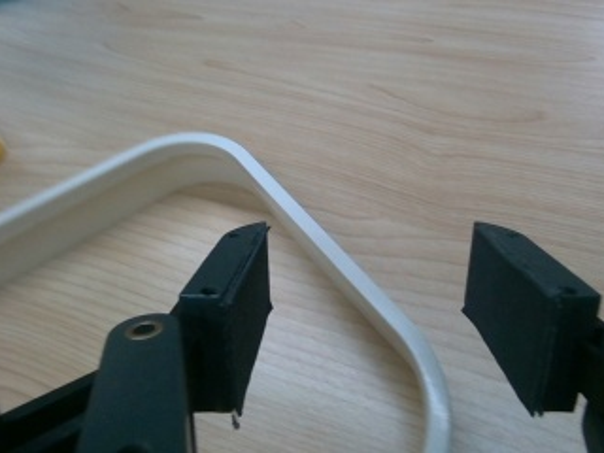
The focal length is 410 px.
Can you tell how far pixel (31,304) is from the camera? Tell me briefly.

That's 18.5 cm.

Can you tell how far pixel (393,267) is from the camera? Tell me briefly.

That's 17.1 cm.

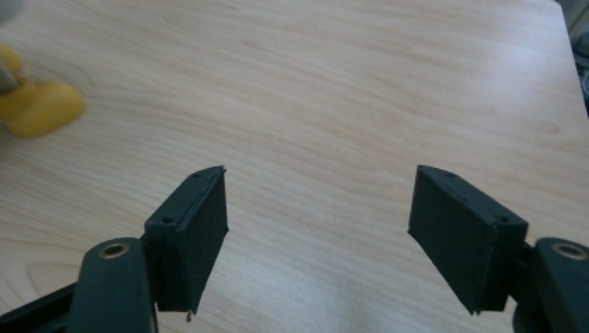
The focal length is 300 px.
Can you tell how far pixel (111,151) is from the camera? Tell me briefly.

That's 19.3 cm.

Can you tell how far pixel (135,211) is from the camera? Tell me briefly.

That's 16.7 cm.

